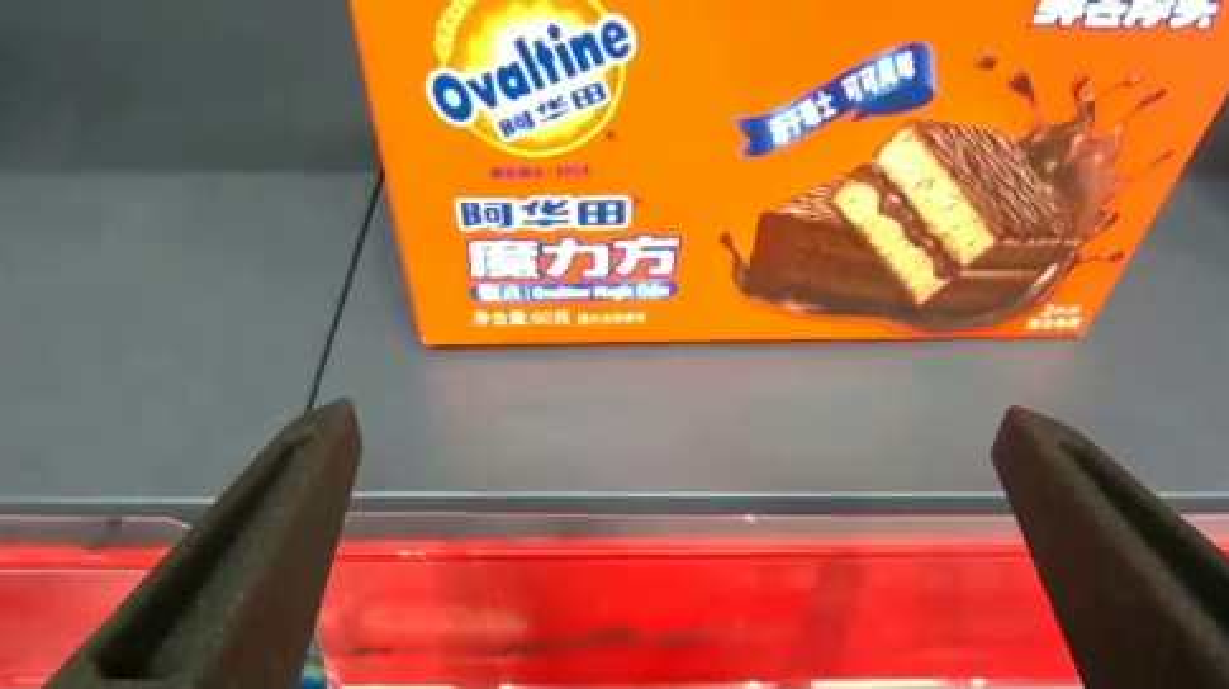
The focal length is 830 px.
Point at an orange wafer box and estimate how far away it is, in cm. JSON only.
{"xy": [794, 168], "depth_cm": 18.7}
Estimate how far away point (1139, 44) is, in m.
0.168
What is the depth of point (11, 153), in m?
0.275
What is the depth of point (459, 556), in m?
0.187
